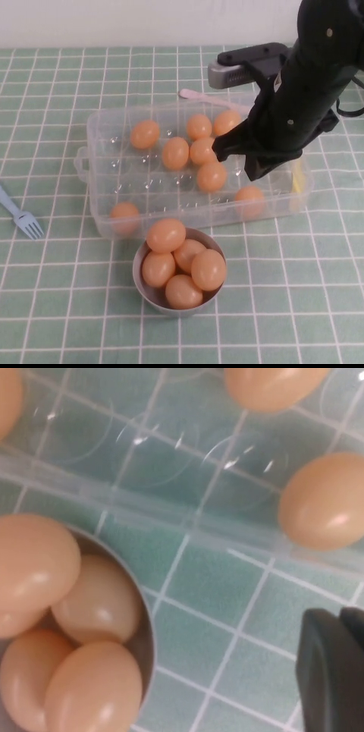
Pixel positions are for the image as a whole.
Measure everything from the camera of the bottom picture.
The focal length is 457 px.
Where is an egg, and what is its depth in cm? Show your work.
Position in the image: (333, 500)
Edges: (306, 465), (360, 538)
Size in the image = √((360 − 306)² + (538 − 465)²) = 91 px
Real size ≈ 4.0 cm
Distance from the camera = focal length × real size ÷ size in the image = 457 × 4.0 ÷ 91 = 20.1 cm
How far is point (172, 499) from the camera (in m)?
0.25
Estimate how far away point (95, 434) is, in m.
0.25
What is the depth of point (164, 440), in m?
0.25
